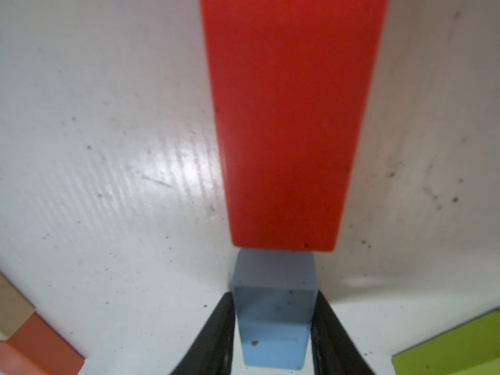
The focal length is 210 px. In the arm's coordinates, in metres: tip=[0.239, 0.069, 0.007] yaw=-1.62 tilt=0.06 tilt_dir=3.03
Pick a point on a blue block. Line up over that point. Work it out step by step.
Blue block: pixel (275, 286)
Going straight down, the gripper lands at: (271, 306)
Error right in the picture ≈ 0.002 m
Error up in the picture ≈ 0.025 m
Picture right, in the arm's axes = (cos(yaw), sin(yaw)) = (cos(-1.62), sin(-1.62)) = (-0.049, -0.999)
Picture up, in the arm's axes = (-sin(yaw), cos(yaw)) = (0.999, -0.049)
Move = error right × picture right + error up × picture up = 0.002 × (-0.049, -0.999) + 0.025 × (0.999, -0.049) = (0.025, -0.003) m
New position = tip + move = (0.239, 0.069) + (0.025, -0.003) = (0.264, 0.066) m
Distance to move = √(0.025² + (-0.003)²) = 0.025 m
Already lined up (within 0.02 m)? 0.025 ≥ 0.02, so no
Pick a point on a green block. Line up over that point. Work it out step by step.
Green block: pixel (496, 347)
Going straight down, the gripper lands at: (271, 306)
Error right in the picture ≈ 0.094 m
Error up in the picture ≈ -0.007 m
Picture right, in the arm's axes = (cos(yaw), sin(yaw)) = (cos(-1.62), sin(-1.62)) = (-0.049, -0.999)
Picture up, in the arm's axes = (-sin(yaw), cos(yaw)) = (0.999, -0.049)
Move = error right × picture right + error up × picture up = 0.094 × (-0.049, -0.999) + (-0.007) × (0.999, -0.049) = (-0.012, -0.094) m
New position = tip + move = (0.239, 0.069) + (-0.012, -0.094) = (0.227, -0.025) m
Distance to move = √((-0.012)² + (-0.094)²) = 0.095 m
Already lined up (within 0.02 m)? 0.095 ≥ 0.02, so no
